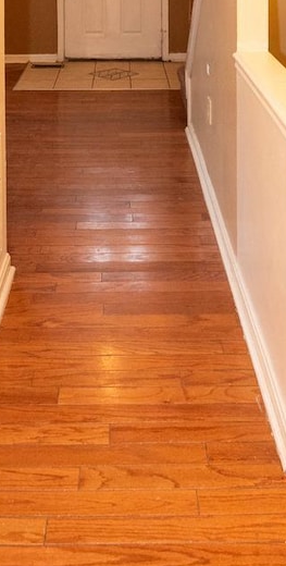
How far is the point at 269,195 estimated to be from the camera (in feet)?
13.3

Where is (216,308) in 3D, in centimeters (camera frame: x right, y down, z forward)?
(28, 10, 493)

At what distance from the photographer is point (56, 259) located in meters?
5.56

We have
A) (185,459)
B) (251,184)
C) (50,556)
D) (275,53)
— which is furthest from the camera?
(275,53)

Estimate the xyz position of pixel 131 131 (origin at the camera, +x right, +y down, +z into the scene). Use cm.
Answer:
(-8, -97, 840)

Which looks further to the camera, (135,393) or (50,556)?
(135,393)

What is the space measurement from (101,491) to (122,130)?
208 inches

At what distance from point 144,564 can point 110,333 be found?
1.74 m

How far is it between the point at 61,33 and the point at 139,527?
29.9 ft

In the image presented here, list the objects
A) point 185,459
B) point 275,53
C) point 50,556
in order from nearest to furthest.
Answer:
point 50,556
point 185,459
point 275,53

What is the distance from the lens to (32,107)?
942cm

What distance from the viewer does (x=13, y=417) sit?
390 centimetres

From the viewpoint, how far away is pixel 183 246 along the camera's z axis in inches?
227

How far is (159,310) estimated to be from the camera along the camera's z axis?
491 cm

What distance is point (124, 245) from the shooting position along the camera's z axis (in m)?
5.79

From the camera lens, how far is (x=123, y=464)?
3.58 meters

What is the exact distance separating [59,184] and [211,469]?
360 centimetres

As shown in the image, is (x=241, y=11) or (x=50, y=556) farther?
(x=241, y=11)

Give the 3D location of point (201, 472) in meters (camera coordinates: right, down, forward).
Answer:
(0.16, 0.51, 3.52)

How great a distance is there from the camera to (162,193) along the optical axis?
6.72m

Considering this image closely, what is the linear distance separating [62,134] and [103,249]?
274 cm

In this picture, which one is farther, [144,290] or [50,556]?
[144,290]

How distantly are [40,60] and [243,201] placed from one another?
24.0 ft
